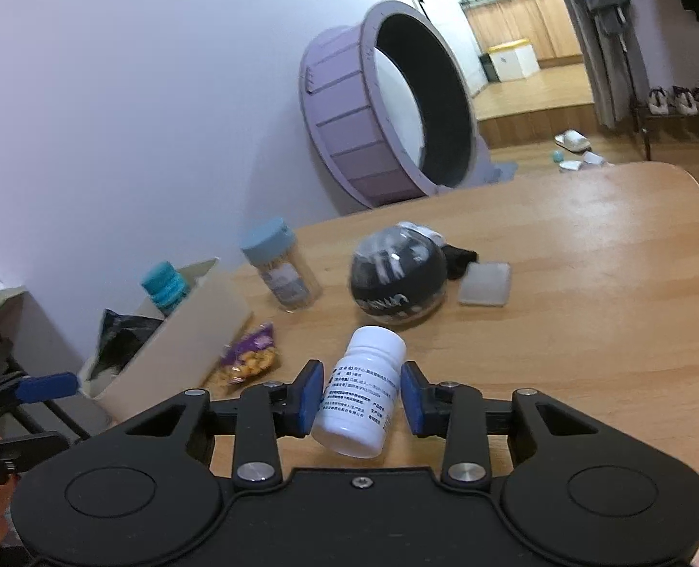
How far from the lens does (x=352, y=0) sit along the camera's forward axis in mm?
1414

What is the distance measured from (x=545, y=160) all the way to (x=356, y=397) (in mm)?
1759

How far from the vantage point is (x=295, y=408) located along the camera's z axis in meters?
0.103

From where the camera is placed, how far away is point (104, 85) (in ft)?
2.333

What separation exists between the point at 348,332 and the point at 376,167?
914 millimetres

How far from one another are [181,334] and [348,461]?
19.6 cm

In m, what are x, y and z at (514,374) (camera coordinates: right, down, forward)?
(0.091, 0.050, 0.179)

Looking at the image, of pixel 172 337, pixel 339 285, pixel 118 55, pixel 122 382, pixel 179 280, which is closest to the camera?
pixel 122 382

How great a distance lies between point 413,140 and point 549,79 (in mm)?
1534

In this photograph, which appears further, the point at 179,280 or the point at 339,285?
the point at 179,280

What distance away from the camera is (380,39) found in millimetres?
1263

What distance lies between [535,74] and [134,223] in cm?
309.1

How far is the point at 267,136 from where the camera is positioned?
44.72 inches

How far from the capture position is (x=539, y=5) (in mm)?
2082

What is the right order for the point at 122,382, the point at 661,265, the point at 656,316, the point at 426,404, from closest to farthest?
the point at 426,404 < the point at 656,316 < the point at 661,265 < the point at 122,382

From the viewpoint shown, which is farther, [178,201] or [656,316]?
[178,201]

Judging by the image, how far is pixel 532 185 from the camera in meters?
0.324

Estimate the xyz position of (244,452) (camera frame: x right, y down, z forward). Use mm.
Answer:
(-22, 34, 65)

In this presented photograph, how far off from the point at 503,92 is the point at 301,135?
184.2 cm

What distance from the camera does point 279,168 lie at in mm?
1184

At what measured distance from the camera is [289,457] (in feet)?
0.670

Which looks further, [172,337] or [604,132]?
[604,132]

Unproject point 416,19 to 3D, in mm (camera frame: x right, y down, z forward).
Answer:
(254, -1048, 1124)
